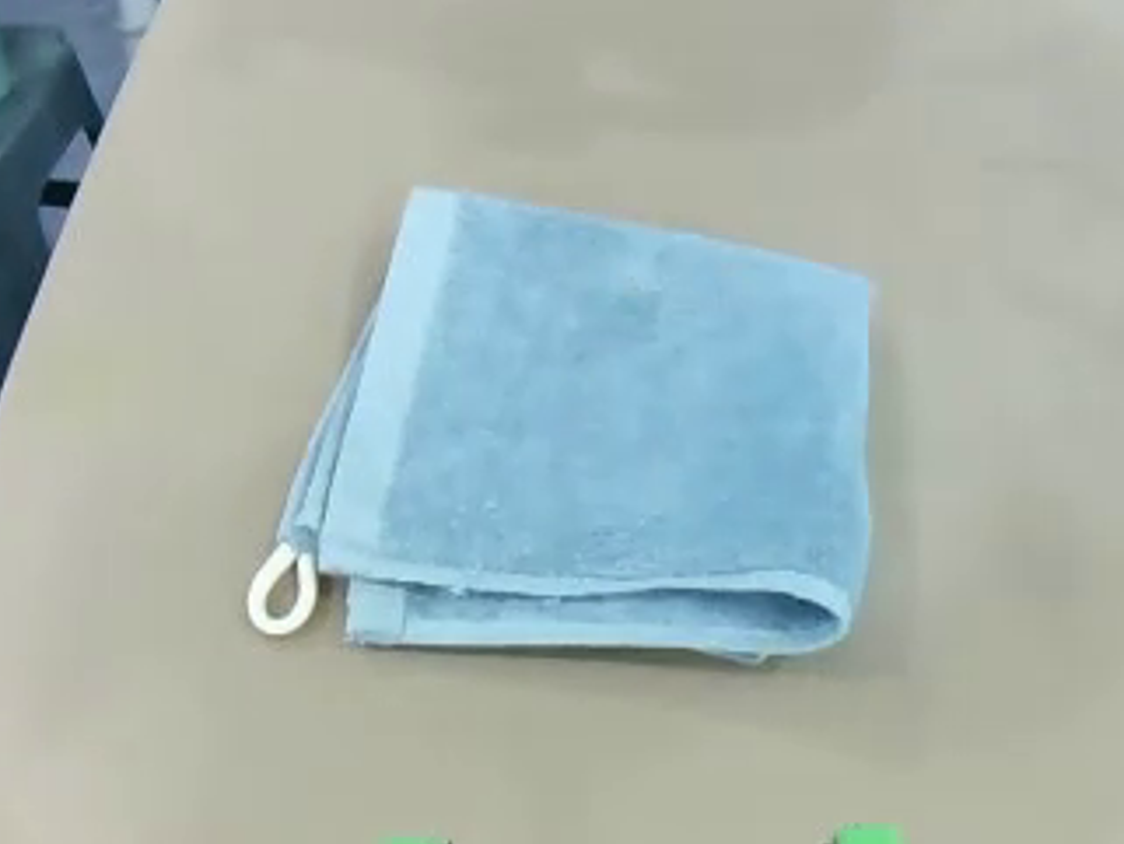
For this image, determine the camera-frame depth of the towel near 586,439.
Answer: ~45.0 centimetres.
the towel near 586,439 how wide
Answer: ~19.4 centimetres.
